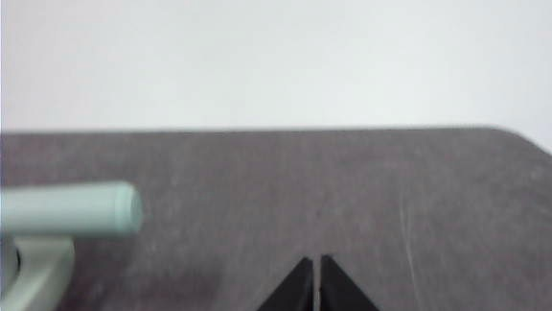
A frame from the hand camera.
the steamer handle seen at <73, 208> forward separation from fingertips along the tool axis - 11.7 centimeters
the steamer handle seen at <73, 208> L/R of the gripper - Left
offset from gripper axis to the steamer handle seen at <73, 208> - 13.7 centimeters to the left; 3.9 centimeters down
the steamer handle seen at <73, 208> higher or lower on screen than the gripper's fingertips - Higher
